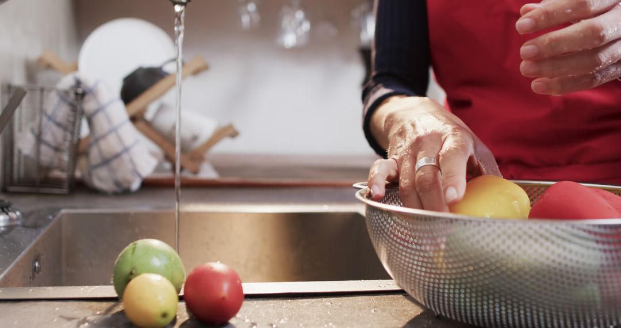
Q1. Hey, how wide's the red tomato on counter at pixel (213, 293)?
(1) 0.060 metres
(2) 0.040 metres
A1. (1) 0.060 metres

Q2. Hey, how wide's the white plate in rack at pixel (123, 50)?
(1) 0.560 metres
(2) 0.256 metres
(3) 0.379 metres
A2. (2) 0.256 metres

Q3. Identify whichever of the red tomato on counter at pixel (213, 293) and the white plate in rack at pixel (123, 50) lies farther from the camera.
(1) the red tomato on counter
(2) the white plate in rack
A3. (2) the white plate in rack

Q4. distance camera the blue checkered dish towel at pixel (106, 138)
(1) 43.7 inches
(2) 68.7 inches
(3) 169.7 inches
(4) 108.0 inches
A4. (2) 68.7 inches

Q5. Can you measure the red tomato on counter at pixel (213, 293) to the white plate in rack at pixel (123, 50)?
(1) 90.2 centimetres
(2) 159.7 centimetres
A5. (2) 159.7 centimetres

